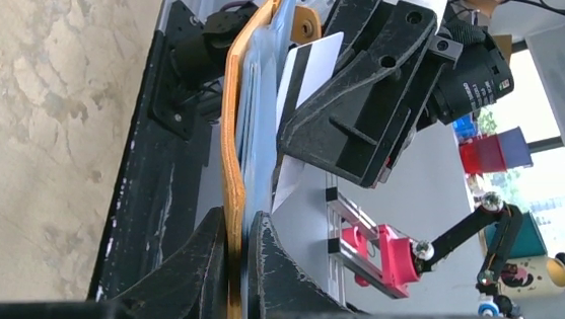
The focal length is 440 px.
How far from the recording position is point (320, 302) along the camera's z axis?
7.6 centimetres

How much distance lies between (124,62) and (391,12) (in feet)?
1.125

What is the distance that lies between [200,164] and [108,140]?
14.1 cm

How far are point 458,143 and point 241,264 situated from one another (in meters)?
2.829

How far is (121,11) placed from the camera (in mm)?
497

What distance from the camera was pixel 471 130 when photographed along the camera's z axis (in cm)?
279.1

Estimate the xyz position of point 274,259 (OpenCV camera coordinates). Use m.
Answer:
(-0.002, 0.022, 0.097)

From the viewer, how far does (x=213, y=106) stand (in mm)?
590

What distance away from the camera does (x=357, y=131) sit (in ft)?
0.738

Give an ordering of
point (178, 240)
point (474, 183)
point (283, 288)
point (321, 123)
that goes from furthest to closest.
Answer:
1. point (474, 183)
2. point (178, 240)
3. point (321, 123)
4. point (283, 288)

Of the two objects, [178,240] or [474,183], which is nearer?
[178,240]

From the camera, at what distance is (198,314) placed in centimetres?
6.8

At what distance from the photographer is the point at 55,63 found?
397 millimetres

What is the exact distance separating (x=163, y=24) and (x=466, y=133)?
8.471 feet

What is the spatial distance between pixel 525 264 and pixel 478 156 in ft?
2.239

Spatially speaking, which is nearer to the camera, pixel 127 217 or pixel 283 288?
pixel 283 288

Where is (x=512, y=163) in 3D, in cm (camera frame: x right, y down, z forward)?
(131.7, 2.1, 253.9)

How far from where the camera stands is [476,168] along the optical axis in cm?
264.3

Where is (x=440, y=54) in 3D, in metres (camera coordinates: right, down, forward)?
(0.088, -0.059, 0.243)

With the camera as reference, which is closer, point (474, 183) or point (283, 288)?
point (283, 288)

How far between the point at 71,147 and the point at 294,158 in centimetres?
29.0

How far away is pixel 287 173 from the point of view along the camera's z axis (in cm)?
19.3

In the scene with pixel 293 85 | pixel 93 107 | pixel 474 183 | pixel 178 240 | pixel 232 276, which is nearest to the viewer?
pixel 232 276
